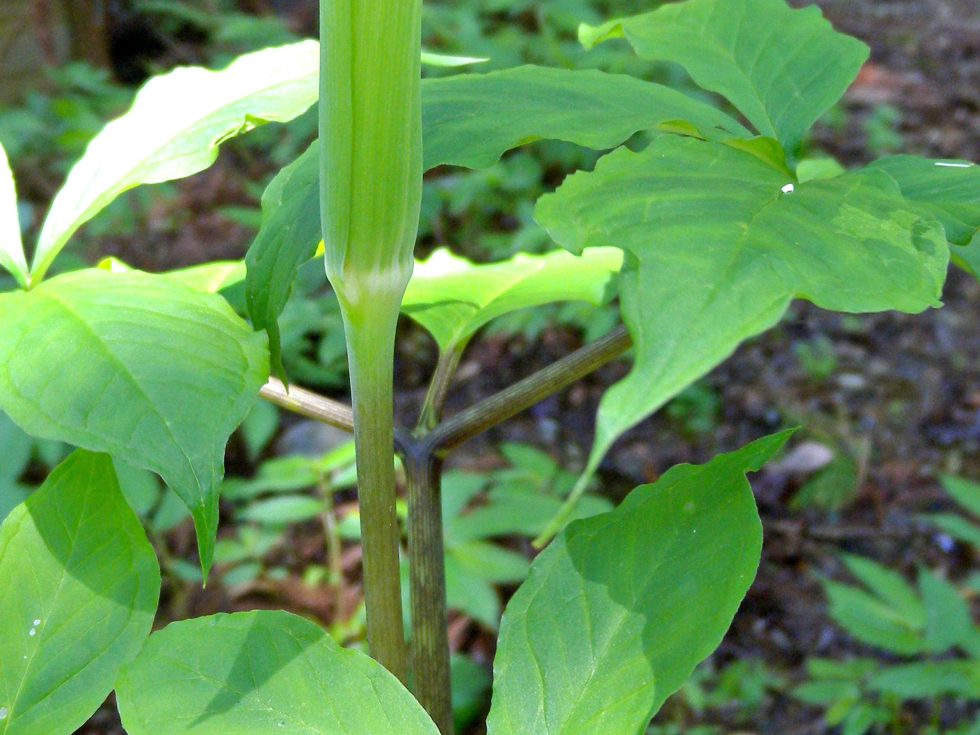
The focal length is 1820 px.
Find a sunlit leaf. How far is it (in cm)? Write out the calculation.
Pixel: (178, 132)
Edge pixels: (42, 224), (315, 46)
Apparent span = √((315 - 42)² + (224 - 46)²) = 326 px
Actual span ≈ 8.0 cm
Distance from the camera = focal length × actual span / apparent span = 1820 × 8.0 / 326 = 44.7 cm
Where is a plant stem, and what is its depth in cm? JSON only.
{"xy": [429, 661], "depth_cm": 42.6}
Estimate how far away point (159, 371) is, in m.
0.368
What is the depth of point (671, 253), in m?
0.330
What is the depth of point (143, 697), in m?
0.375
